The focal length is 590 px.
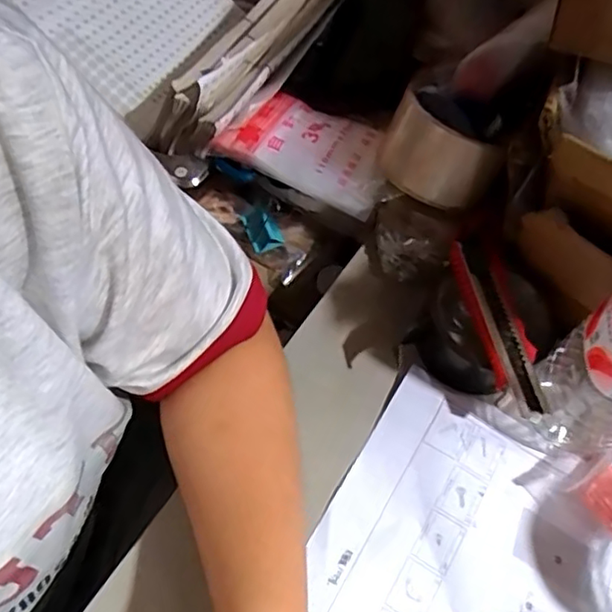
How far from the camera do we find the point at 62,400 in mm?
270

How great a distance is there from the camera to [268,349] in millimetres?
362

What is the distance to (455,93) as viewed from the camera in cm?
45.5

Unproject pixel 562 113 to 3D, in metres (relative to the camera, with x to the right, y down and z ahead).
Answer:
(0.151, -0.113, 0.348)

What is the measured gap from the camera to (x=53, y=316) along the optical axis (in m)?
0.25

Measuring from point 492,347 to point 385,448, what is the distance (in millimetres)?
99

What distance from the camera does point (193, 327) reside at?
1.068 ft

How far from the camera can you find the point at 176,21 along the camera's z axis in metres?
0.69

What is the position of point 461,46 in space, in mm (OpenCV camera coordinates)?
(130, -216, 493)

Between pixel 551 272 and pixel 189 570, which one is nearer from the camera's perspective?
pixel 189 570

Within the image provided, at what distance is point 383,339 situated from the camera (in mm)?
444

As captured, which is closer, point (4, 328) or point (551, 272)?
point (4, 328)

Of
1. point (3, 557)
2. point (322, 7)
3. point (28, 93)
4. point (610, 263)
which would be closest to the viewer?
point (28, 93)

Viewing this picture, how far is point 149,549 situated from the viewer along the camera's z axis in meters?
0.36

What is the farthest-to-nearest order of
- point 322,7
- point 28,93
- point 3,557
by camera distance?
point 322,7 → point 3,557 → point 28,93

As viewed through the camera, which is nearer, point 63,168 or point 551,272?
point 63,168

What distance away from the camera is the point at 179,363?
0.33 metres

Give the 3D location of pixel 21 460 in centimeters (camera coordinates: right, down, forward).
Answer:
(-13.1, 7.1, 27.3)

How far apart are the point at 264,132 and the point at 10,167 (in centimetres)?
30.4

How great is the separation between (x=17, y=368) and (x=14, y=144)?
9.3 centimetres

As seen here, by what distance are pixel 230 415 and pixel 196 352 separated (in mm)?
41

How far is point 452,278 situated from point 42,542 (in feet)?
0.99

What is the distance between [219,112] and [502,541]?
1.266 feet
